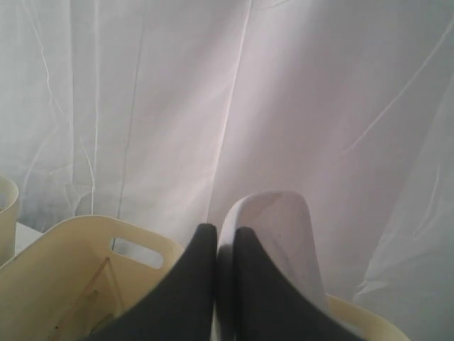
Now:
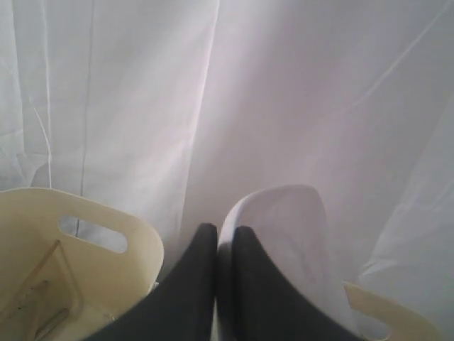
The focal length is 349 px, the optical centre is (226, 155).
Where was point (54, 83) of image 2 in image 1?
[102, 129]
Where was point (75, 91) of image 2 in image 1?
[119, 136]
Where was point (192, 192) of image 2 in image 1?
[212, 219]
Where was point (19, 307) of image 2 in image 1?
[74, 313]
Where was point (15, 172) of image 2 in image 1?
[62, 200]
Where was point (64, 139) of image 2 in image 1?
[107, 173]
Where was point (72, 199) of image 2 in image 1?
[121, 225]
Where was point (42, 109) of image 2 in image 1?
[91, 149]
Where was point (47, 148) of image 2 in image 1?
[92, 180]
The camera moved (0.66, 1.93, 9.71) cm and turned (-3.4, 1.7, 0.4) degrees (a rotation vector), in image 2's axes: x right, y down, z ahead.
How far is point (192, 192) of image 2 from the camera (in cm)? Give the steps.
Match in image 1: (212, 219)
Lens distortion: small
Corrected for the turn = (212, 219) rotated by (3.4, -1.7, -0.4) degrees = (202, 198)
Shift in x = 202 - 192 = 10 px
Pixels from centre = 202 - 226 = -24 px
Depth = (focal length × move right - pixels from centre × move ahead) / shift = (349 × 0.66 - (-24) × 9.71) / 10 = (230.34 - (-233.04)) / 10 = 463.38 / 10 = 46.3 cm
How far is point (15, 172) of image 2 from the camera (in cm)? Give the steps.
Match in image 1: (62, 200)
Lens distortion: small
Corrected for the turn = (62, 200) rotated by (3.4, -1.7, -0.4) degrees = (50, 181)
Shift in x = 50 - 15 = 35 px
Pixels from centre = 50 - 226 = -176 px
Depth = (focal length × move right - pixels from centre × move ahead) / shift = (349 × 0.66 - (-176) × 9.71) / 35 = (230.34 - (-1708.96)) / 35 = 1939.3 / 35 = 55.4 cm
